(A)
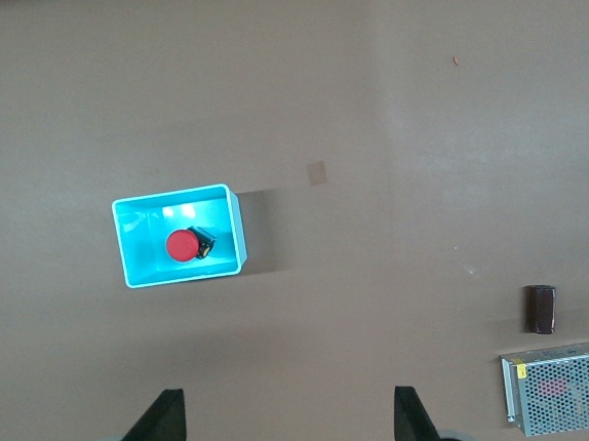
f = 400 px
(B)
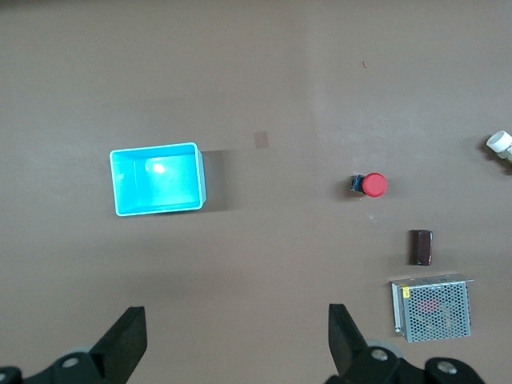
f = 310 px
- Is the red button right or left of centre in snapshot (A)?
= left
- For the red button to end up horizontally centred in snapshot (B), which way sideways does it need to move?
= left
